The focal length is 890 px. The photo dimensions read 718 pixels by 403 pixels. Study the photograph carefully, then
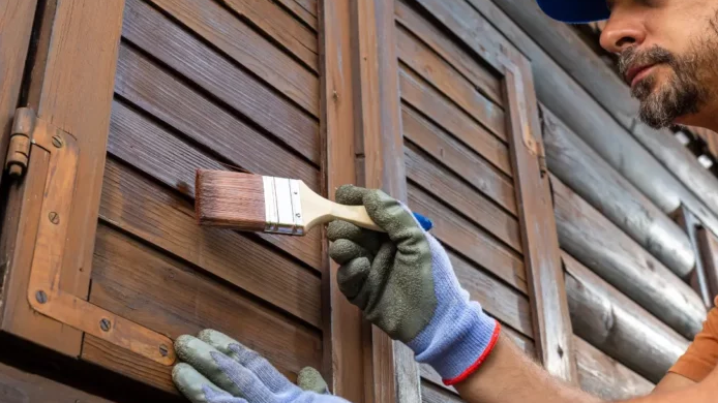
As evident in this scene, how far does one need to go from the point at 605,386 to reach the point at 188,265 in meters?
2.09

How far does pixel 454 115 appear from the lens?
3.05m

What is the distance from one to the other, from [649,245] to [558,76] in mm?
1007

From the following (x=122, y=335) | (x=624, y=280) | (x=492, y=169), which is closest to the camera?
(x=122, y=335)

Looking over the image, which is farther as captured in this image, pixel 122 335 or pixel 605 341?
pixel 605 341

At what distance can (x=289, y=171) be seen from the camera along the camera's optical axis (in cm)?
217

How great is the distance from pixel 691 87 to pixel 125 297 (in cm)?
135

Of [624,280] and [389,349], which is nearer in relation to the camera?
[389,349]

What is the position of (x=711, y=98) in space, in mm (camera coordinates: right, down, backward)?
(806, -235, -2082)

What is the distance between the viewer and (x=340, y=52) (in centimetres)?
254

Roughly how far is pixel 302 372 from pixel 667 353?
276cm

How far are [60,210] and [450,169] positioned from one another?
1588 millimetres

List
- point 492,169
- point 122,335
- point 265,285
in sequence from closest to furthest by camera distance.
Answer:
point 122,335 < point 265,285 < point 492,169

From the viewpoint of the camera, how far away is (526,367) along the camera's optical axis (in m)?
2.15

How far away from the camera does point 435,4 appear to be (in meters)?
3.23

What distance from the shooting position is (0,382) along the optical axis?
1.33 meters

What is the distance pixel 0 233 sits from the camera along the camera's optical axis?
1.45 m

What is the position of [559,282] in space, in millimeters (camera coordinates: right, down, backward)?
(690, 281, -3103)

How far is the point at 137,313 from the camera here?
160 cm

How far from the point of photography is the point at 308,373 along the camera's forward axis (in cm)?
184

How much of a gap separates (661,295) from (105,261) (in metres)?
3.30

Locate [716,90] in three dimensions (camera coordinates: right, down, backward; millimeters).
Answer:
(811, -252, -2065)

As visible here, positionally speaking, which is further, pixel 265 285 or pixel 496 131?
pixel 496 131
